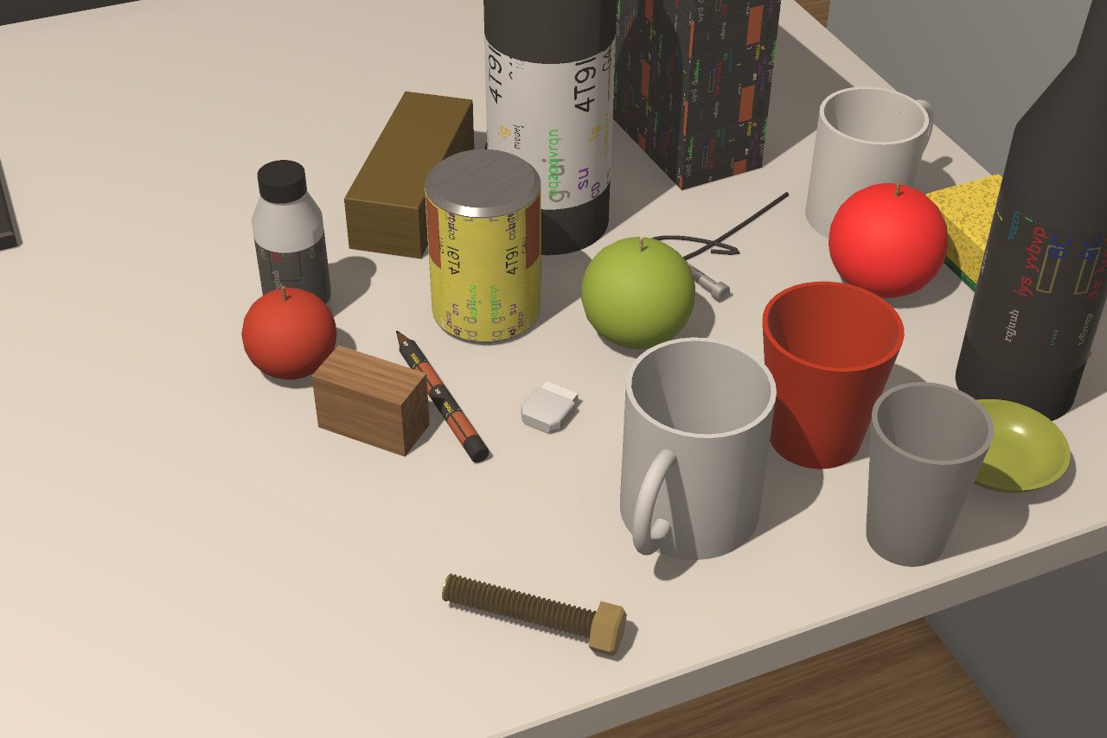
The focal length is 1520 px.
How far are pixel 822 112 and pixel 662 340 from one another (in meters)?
0.217

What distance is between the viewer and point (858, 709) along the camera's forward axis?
1.776m

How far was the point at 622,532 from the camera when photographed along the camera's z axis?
2.913 feet

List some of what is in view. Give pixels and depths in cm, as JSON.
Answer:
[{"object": "cup", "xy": [820, 395], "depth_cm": 87.7}, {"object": "bottle", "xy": [290, 232], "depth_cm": 96.9}]

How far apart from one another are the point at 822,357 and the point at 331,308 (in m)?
0.331

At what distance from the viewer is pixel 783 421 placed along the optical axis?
2.989 ft

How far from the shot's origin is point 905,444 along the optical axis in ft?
2.859

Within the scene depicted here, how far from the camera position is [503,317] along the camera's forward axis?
99.8 centimetres

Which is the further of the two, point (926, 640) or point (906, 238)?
point (926, 640)

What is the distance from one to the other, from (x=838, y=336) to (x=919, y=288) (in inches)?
4.96

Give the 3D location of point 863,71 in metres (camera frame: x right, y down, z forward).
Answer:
(0.262, -0.251, 1.283)

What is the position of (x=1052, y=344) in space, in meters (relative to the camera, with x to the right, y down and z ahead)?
(0.300, -0.015, 0.914)

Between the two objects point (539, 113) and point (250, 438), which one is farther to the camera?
point (539, 113)

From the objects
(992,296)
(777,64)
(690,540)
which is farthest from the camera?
(777,64)

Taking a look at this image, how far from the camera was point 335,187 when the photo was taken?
45.25 inches

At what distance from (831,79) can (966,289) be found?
0.289 meters

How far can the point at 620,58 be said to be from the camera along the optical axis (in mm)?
1178

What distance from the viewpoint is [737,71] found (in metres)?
1.101
